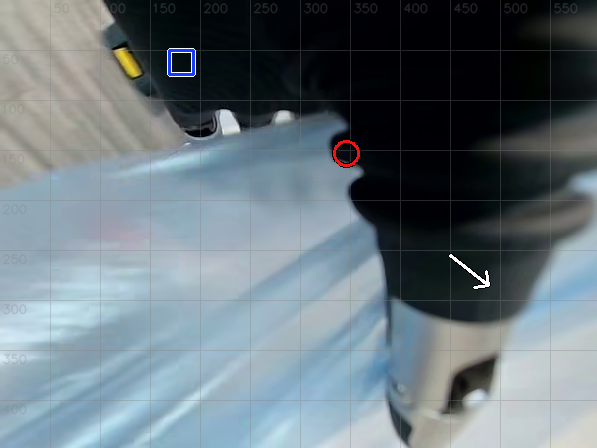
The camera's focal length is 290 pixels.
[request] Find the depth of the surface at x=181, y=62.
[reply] 66 mm.
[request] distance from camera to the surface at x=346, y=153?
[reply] 60 mm.
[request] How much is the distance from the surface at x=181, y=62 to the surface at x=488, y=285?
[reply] 78 mm.
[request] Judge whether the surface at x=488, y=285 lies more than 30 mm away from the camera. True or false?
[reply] True.
